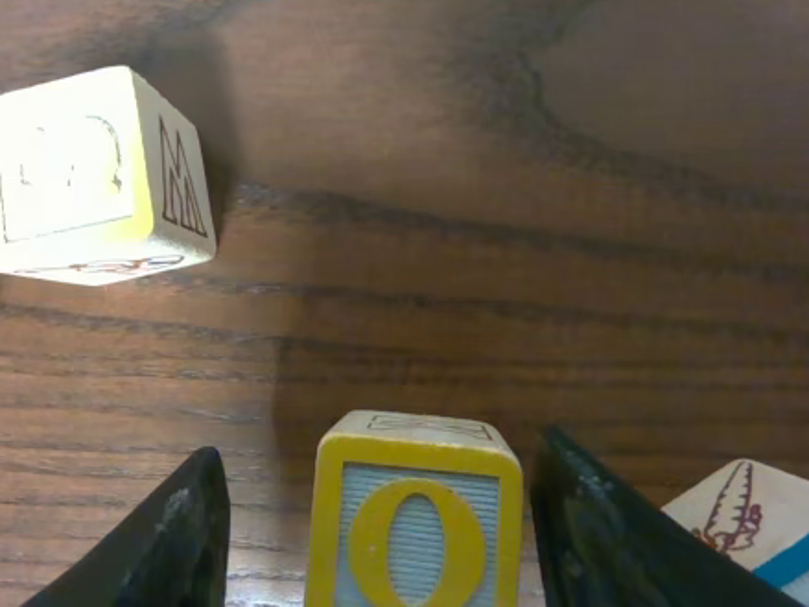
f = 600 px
Q1. If a grasp were aimed at the exact centre of this view, on which side of the block @ <93, 192> would the gripper close, left or right?
A1. right

Q2. Suppose the planner mirrors the frame horizontally. Which side, right or left, holds the block @ <93, 192>?
A2. right

